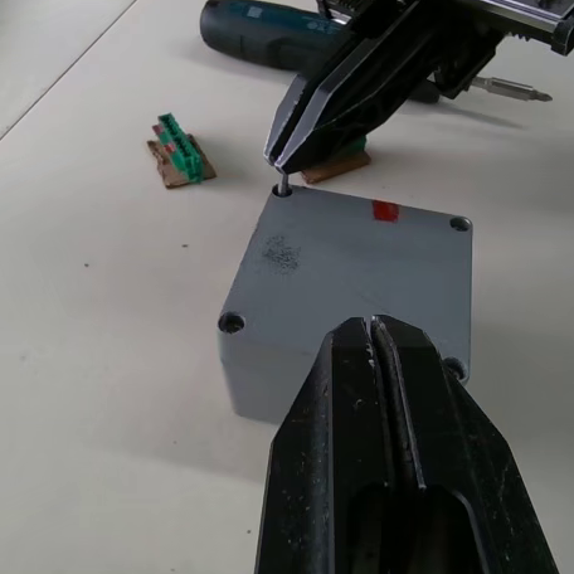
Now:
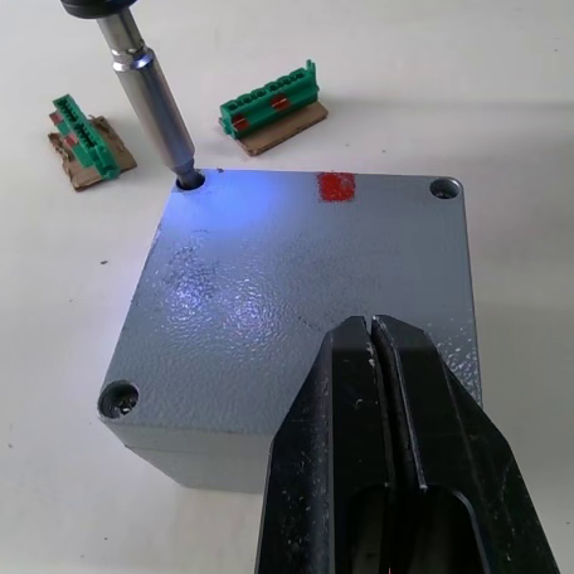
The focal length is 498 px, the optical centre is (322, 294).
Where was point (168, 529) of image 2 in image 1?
[222, 442]
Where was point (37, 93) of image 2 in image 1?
[140, 109]
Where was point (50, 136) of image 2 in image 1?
[149, 143]
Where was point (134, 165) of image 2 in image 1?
[213, 176]
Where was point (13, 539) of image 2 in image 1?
[106, 432]
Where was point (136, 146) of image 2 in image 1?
[216, 161]
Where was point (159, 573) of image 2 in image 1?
[214, 470]
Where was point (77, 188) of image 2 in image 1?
[167, 186]
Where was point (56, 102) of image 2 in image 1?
[160, 118]
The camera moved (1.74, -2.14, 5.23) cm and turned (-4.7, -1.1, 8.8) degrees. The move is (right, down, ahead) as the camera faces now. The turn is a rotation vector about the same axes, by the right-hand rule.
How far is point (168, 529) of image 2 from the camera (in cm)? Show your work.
Match in image 1: (222, 442)
Lens distortion: small
Corrected for the turn = (222, 442) rotated by (4.7, 1.1, -8.8) degrees = (254, 411)
Disparity in y = 411 − 529 = -118 px
Pixels from centre = 411 − 294 = 117 px
Depth = (focal length × move down − pixels from centre × move ahead) / disparity = (498 × (-2.14) − 117 × 5.23) / (-118) = (-1065.72 − 611.91) / (-118) = -1677.63 / (-118) = 14.2 cm
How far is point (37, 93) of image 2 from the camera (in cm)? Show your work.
Match in image 1: (140, 109)
Lens distortion: small
Corrected for the turn = (140, 109) rotated by (4.7, 1.1, -8.8) degrees = (115, 93)
Disparity in x = 115 − 37 = 78 px
Pixels from centre = 115 − 322 = -207 px
Depth = (focal length × move right − pixels from centre × move ahead) / disparity = (498 × 1.74 − (-207) × 5.23) / 78 = (866.52 − (-1082.61)) / 78 = 1949.13 / 78 = 25.0 cm
